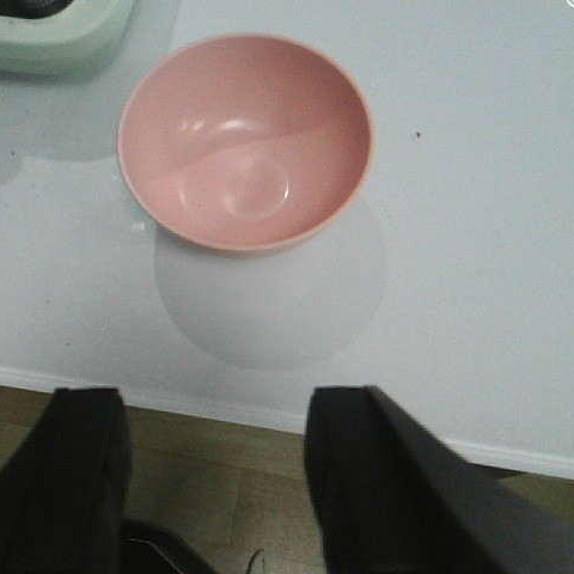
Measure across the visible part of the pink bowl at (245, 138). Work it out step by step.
Actual span ≈ 12.9 cm
Edge pixels: (170, 56), (319, 226)
Span in the image = sqrt((319 - 170)^2 + (226 - 56)^2) = 226 px
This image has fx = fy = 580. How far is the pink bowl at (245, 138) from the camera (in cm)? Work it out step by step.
Depth = focal length * actual span / span in the image = 580 * 12.9 / 226 = 33.1 cm
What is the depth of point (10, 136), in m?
0.381
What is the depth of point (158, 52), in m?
0.403
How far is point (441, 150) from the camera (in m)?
0.364
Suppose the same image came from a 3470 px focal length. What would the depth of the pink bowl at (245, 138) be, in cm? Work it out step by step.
Depth = focal length * actual span / span in the image = 3470 * 12.9 / 226 = 198.1 cm
